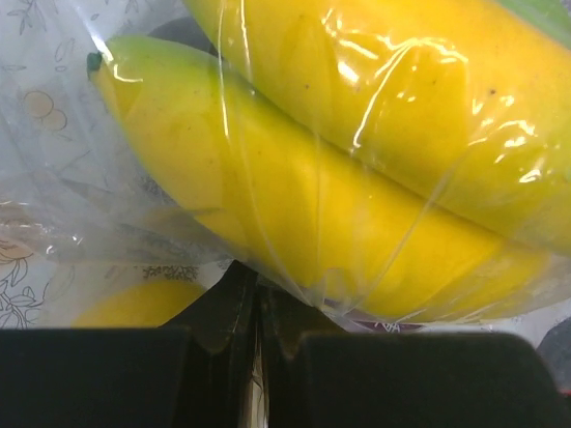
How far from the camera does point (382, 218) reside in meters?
0.086

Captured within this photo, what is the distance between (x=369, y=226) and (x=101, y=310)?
141mm

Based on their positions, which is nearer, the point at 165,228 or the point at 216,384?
the point at 216,384

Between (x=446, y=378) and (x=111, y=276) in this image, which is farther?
(x=111, y=276)

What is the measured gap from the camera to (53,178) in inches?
6.02

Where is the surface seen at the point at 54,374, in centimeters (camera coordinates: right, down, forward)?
(-1.8, 1.2, 3.0)

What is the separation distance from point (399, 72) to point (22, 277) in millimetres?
166

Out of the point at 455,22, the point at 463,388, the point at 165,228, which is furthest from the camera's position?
the point at 165,228

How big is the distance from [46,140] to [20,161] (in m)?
0.013

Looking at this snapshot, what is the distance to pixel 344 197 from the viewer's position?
0.281 feet

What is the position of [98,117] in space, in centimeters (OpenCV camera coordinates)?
(-7.2, -3.7, 15.1)

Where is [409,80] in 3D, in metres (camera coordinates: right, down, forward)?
(0.023, -0.024, 0.075)

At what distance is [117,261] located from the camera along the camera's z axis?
173mm

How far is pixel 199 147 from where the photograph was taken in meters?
0.091

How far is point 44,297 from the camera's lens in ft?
0.555

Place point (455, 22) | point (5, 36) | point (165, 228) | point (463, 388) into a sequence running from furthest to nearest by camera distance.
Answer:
point (165, 228) → point (5, 36) → point (455, 22) → point (463, 388)

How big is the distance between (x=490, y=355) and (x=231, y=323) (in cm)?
5.6

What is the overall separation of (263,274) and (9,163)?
0.366ft

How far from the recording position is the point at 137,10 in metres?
0.143

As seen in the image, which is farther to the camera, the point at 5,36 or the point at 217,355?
the point at 5,36

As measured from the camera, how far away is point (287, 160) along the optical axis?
0.086 metres

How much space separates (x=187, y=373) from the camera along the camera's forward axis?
3.5cm
